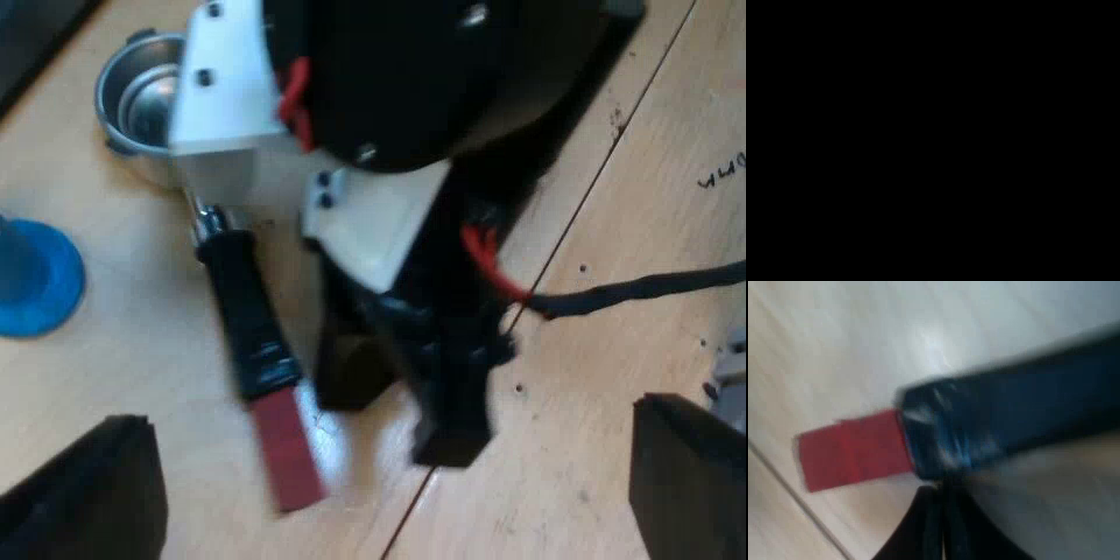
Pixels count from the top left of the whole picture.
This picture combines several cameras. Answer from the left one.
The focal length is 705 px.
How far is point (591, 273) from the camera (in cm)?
34.7
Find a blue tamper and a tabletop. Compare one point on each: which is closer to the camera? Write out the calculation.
Blue tamper: pixel (35, 280), depth: about 27.9 cm
Tabletop: pixel (653, 210), depth: about 36.1 cm
Depths: 27.9 < 36.1
Answer: blue tamper
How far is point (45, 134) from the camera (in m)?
0.321
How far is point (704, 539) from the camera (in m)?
0.090
